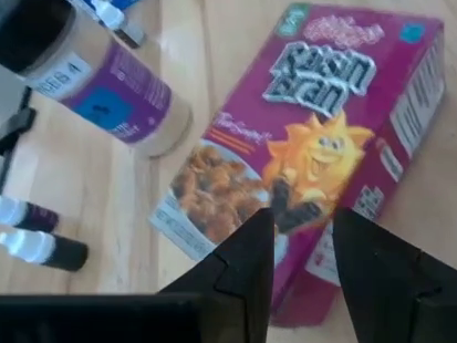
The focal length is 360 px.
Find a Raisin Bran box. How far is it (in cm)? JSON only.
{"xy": [303, 151], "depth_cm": 12.8}
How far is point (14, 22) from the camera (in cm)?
15.3
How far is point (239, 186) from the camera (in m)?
0.135
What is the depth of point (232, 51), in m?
0.248
